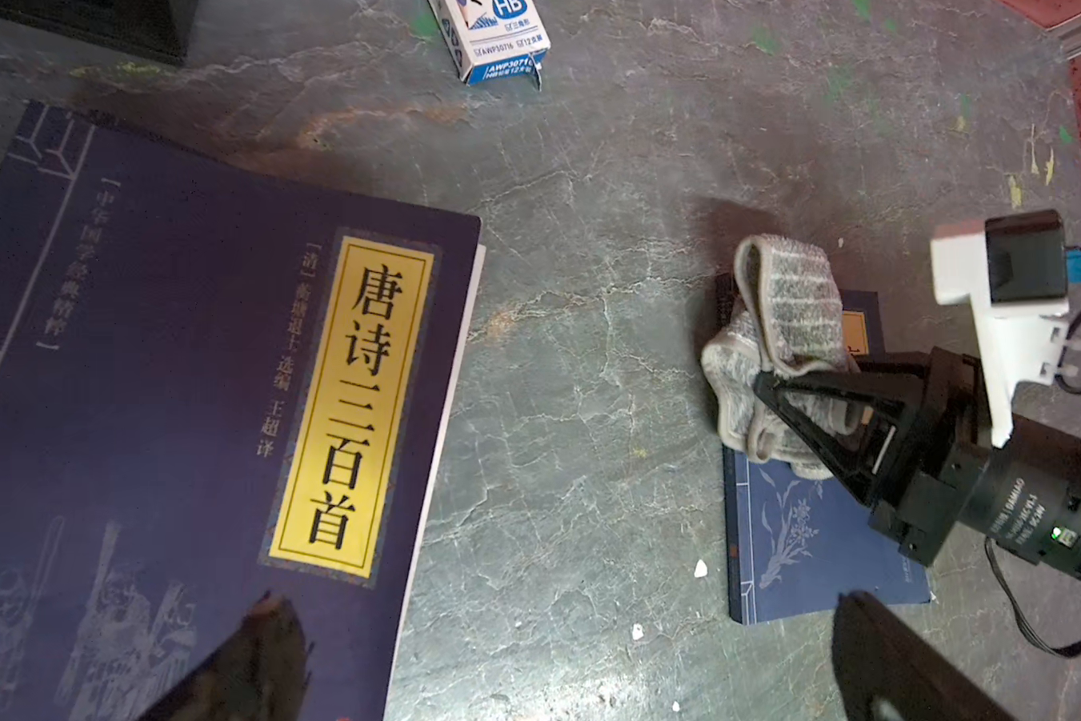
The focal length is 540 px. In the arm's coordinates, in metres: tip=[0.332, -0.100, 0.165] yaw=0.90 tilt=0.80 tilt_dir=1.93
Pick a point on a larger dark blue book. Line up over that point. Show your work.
Larger dark blue book: pixel (156, 442)
Spot straight below the gripper: (398, 512)
Error right in the picture ≈ -0.078 m
Error up in the picture ≈ 0.030 m
Picture right, in the arm's axes = (cos(yaw), sin(yaw)) = (cos(0.90), sin(0.90)) = (0.622, 0.783)
Picture up, in the arm's axes = (-sin(yaw), cos(yaw)) = (-0.783, 0.622)
Move = error right * picture right + error up * picture up = -0.078 * (0.622, 0.783) + 0.030 * (-0.783, 0.622) = (-0.072, -0.042) m
Goal = tip + move = (0.332, -0.100) + (-0.072, -0.042) = (0.260, -0.142) m
Length of the move = sqrt((-0.072)^2 + (-0.042)^2) = 0.083 m
Lined up before moving (within 0.02 m)? 0.083 >= 0.02, so no
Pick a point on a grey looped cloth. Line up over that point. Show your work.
Grey looped cloth: pixel (780, 335)
Spot straight below the gripper: (398, 512)
Error right in the picture ≈ 0.188 m
Error up in the picture ≈ 0.079 m
Picture right, in the arm's axes = (cos(yaw), sin(yaw)) = (cos(0.90), sin(0.90)) = (0.622, 0.783)
Picture up, in the arm's axes = (-sin(yaw), cos(yaw)) = (-0.783, 0.622)
Move = error right * picture right + error up * picture up = 0.188 * (0.622, 0.783) + 0.079 * (-0.783, 0.622) = (0.055, 0.196) m
Goal = tip + move = (0.332, -0.100) + (0.055, 0.196) = (0.387, 0.096) m
Length of the move = sqrt(0.055^2 + 0.196^2) = 0.204 m
Lined up before moving (within 0.02 m)? 0.204 >= 0.02, so no
